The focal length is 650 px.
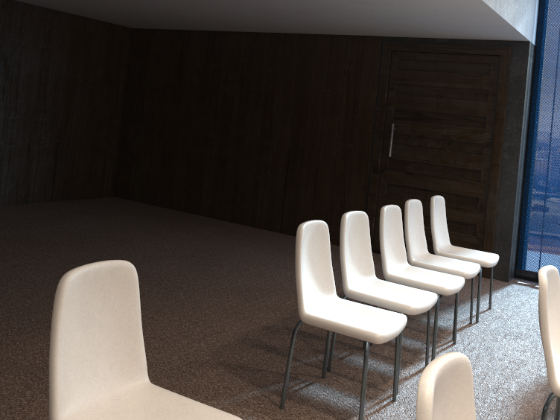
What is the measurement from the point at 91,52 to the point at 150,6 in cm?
217

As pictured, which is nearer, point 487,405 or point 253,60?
point 487,405

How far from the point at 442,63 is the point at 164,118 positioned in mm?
3908

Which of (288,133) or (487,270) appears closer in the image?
(487,270)

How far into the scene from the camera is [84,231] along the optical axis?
23.0ft

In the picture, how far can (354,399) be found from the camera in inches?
146

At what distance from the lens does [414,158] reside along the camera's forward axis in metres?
7.29

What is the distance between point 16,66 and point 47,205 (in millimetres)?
1779

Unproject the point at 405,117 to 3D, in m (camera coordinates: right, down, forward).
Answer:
(1.41, -1.04, 7.32)

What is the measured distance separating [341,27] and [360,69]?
68 centimetres

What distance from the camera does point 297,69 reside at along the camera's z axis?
7876mm

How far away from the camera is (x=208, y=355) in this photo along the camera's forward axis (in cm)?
406

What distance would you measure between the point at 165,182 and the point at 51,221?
2.02 metres

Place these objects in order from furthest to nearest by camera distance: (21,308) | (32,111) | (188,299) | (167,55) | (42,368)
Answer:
1. (167,55)
2. (32,111)
3. (188,299)
4. (21,308)
5. (42,368)

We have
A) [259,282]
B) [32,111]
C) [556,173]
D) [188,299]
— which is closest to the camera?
[188,299]

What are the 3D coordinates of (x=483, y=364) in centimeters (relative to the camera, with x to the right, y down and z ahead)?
(130, 96, 448)

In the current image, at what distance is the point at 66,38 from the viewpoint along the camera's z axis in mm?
8156

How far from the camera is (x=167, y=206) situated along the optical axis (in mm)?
9019

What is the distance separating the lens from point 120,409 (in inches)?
89.0

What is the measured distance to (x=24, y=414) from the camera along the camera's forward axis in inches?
123

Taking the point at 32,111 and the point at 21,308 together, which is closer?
the point at 21,308

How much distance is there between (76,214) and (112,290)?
5.81 m

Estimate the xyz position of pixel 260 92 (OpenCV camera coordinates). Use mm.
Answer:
(-248, -1472, 8162)
